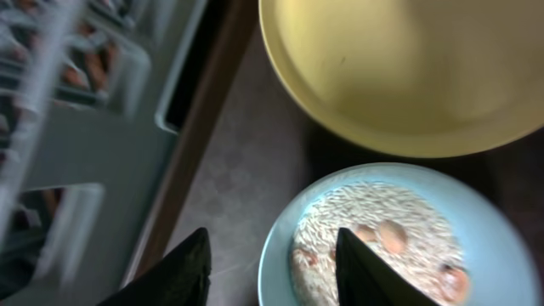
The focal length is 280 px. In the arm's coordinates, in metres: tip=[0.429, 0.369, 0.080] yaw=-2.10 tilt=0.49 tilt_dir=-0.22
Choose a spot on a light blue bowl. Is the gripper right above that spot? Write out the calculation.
Light blue bowl: at (505, 286)
Going straight down, the gripper lands at: (288, 215)
Gap right in the image ≈ 0.109 m
Gap up in the image ≈ -0.030 m
Image right, in the arm's axes = (cos(yaw), sin(yaw)) = (cos(-2.10), sin(-2.10)) = (-0.505, -0.863)
Image up, in the arm's axes = (-sin(yaw), cos(yaw)) = (0.863, -0.505)
Move = gap right × image right + gap up × image up = 0.109 × (-0.505, -0.863) + (-0.030) × (0.863, -0.505) = (-0.081, -0.079) m
Target = tip + move = (0.429, 0.369) + (-0.081, -0.079) = (0.348, 0.290) m
Length of the move = √((-0.081)² + (-0.079)²) = 0.113 m
Lined up (within 0.02 m)? 0.113 ≥ 0.02, so no
